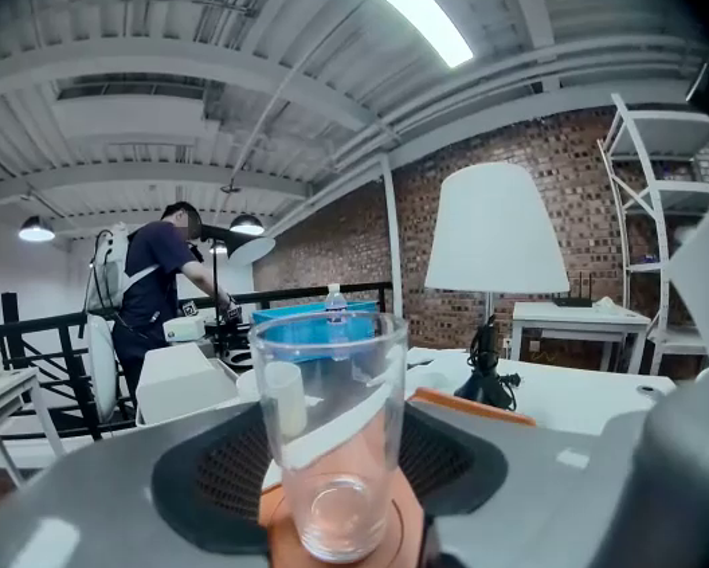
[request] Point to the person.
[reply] (159,282)
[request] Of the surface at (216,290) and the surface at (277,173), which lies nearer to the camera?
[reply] The surface at (216,290)
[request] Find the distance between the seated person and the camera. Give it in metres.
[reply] I don't see the seated person anywhere in the frame.
